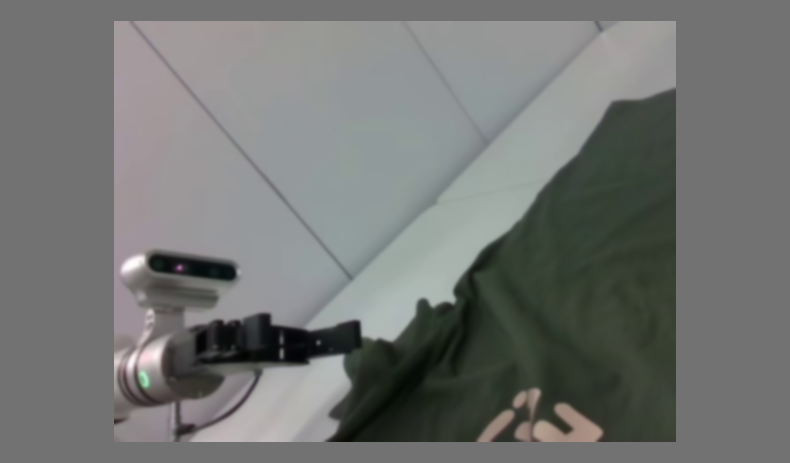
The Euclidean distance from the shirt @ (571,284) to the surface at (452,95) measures 661 millimeters.
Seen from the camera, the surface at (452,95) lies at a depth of 1028 millimeters.
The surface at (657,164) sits 519 millimeters from the camera.
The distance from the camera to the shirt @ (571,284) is 445 millimeters.
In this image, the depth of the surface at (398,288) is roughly 730 millimeters.
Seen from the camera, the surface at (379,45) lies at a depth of 963 millimeters.
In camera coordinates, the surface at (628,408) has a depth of 305 millimeters.
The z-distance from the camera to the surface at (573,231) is 517 millimeters.
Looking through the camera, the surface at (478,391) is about 395 millimeters away.
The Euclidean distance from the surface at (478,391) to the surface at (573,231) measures 203 millimeters.
